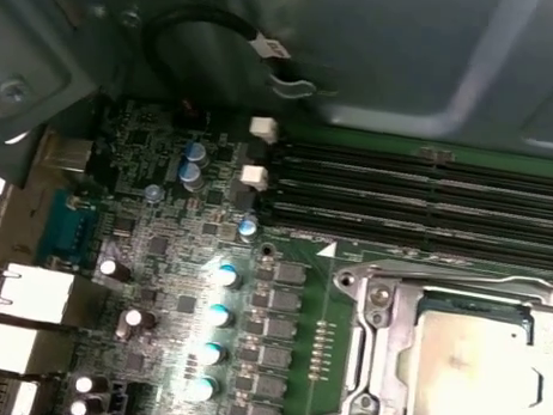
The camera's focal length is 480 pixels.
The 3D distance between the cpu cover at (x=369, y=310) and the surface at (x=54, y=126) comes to 13.3 cm.
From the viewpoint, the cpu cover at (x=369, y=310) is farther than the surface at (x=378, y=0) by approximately 3.2 cm.
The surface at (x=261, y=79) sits 18.3 cm from the camera.
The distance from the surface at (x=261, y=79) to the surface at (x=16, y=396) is 14.1 cm.
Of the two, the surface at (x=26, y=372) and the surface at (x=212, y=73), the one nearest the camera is the surface at (x=26, y=372).
